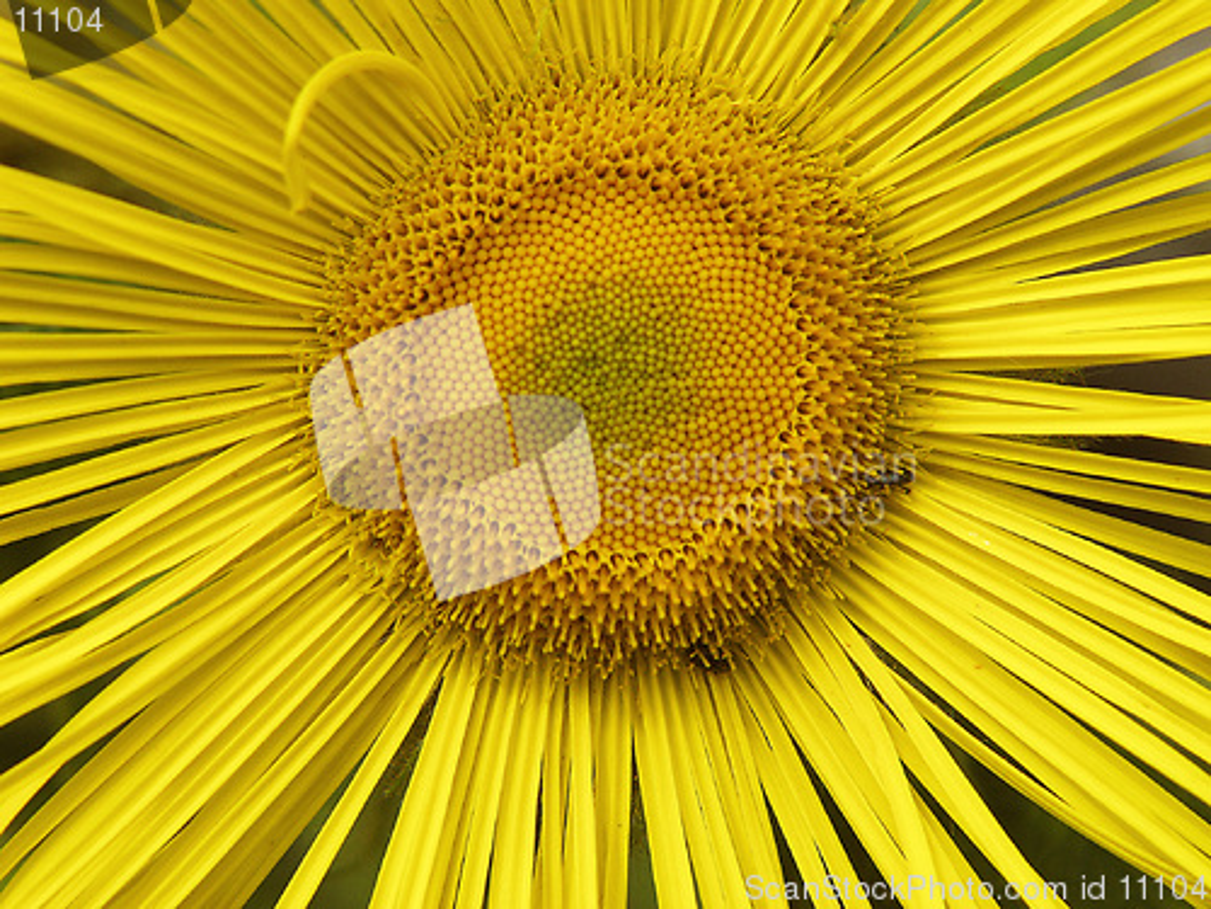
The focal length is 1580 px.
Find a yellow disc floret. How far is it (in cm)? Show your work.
Location: (647, 350)
Endpoints: (560, 73), (735, 645)
Apparent span = sqrt((735 - 560)^2 + (645 - 73)^2) = 598 px
Actual span ≈ 3.9 cm
Depth = focal length * actual span / apparent span = 1580 * 3.9 / 598 = 10.3 cm
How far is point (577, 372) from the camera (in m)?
0.102
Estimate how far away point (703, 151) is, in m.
0.103
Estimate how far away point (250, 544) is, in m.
0.107
